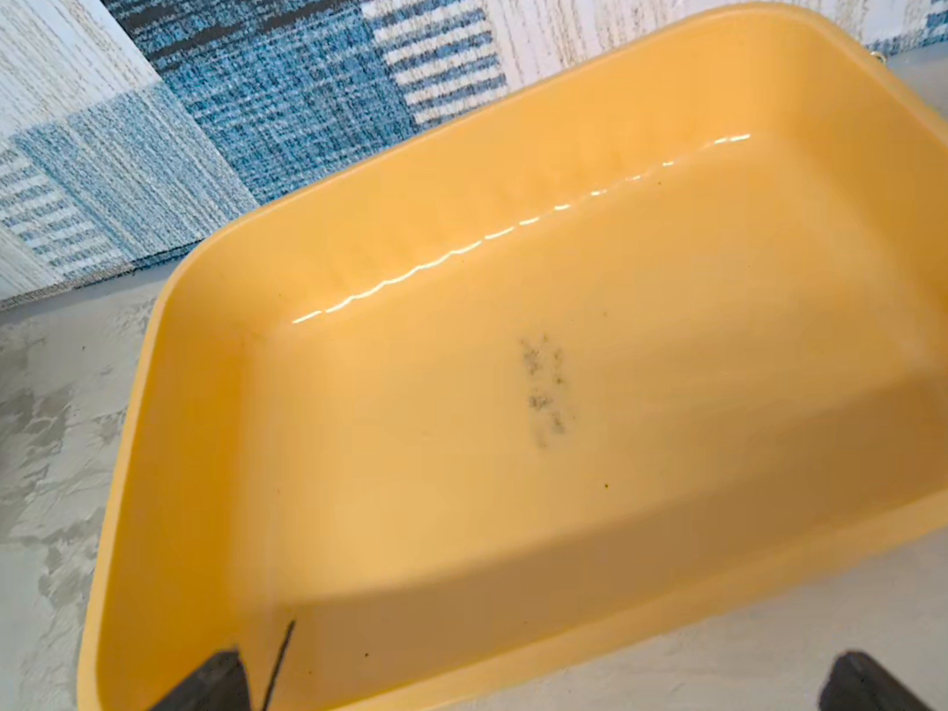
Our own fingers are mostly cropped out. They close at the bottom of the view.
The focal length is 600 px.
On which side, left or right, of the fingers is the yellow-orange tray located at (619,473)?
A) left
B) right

B) right

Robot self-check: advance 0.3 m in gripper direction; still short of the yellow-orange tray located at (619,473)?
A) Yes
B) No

B) No

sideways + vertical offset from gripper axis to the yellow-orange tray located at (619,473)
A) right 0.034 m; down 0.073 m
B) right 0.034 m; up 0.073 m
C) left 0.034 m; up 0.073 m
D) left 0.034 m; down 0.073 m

A) right 0.034 m; down 0.073 m

